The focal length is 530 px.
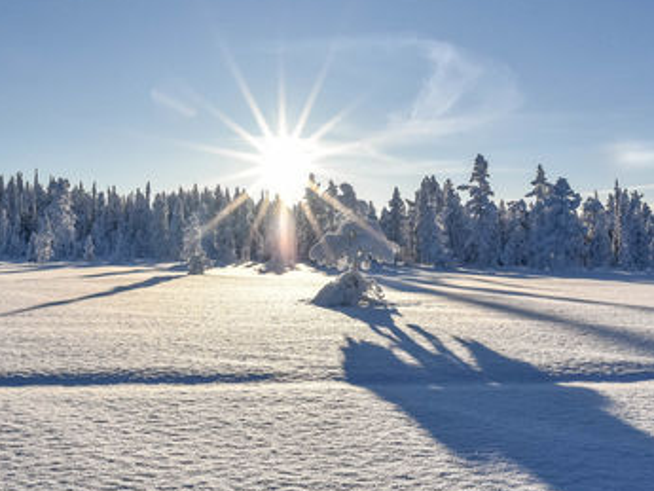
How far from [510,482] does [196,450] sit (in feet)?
12.9

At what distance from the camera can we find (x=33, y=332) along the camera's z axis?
14780mm

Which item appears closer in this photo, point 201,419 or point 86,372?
point 201,419

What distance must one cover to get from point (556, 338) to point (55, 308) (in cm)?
1842

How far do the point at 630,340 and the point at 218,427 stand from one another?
45.6 feet

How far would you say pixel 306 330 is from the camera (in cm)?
1754

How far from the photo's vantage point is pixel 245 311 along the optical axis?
21945 mm

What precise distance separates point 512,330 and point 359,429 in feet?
39.1

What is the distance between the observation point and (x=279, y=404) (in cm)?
951

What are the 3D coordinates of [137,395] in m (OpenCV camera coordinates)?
(-3.55, 2.78, 9.59)

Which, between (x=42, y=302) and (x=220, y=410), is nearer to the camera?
(x=220, y=410)

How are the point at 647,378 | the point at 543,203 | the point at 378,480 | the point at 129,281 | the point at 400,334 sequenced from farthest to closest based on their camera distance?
1. the point at 543,203
2. the point at 129,281
3. the point at 400,334
4. the point at 647,378
5. the point at 378,480

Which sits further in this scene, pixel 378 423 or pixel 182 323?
pixel 182 323

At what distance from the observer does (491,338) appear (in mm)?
17472

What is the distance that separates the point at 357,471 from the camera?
6.96 meters

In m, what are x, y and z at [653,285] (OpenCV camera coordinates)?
(26.58, 3.09, 49.78)

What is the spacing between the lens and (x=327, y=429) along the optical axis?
839 cm

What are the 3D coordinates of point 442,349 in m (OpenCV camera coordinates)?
(3.02, 2.83, 15.56)

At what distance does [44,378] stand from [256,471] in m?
6.10

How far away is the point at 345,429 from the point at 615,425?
4.28 meters

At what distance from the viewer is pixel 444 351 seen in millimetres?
15290

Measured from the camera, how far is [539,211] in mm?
78668

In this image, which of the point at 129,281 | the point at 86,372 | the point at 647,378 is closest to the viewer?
the point at 86,372
